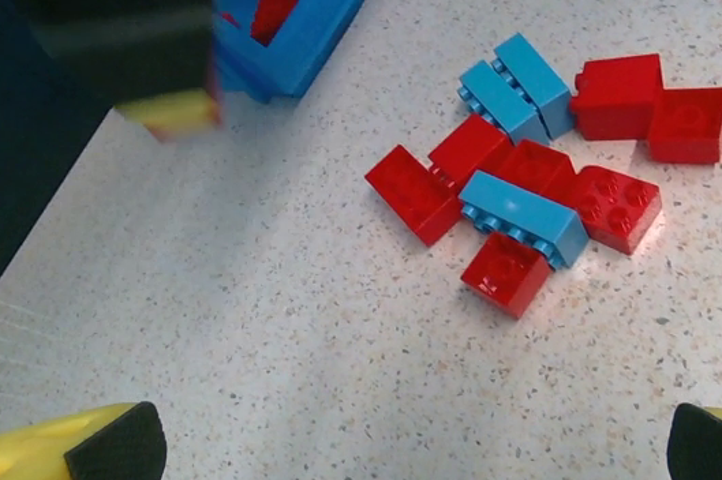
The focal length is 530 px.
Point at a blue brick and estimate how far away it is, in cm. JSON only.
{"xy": [500, 206], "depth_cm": 27.3}
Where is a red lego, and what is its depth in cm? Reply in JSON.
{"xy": [618, 89], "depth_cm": 27.3}
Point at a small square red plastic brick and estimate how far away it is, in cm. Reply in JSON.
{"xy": [688, 127], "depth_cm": 25.4}
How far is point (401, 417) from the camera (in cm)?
27.9
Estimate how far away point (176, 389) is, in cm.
36.6
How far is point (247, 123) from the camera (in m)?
0.479
